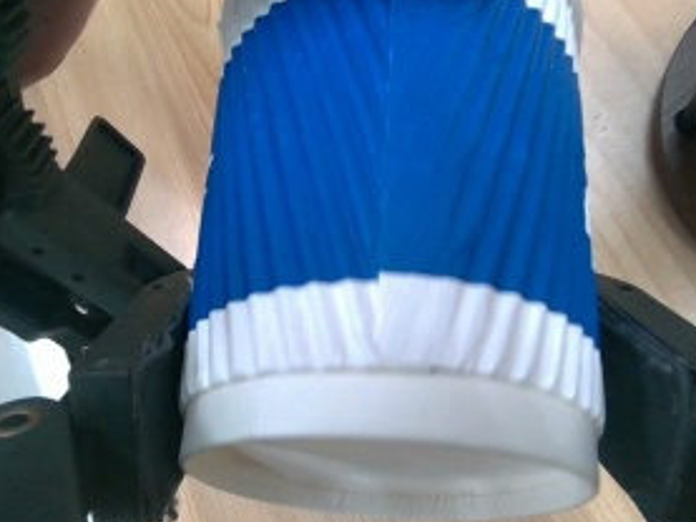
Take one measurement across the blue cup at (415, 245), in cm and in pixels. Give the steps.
Physical span ≈ 5.2 cm
Opposite edges: (199, 245), (589, 245)
Span in the image = 589 - 199 = 390 px
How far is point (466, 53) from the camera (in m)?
0.068
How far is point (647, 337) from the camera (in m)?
0.078
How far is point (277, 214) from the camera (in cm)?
6.6
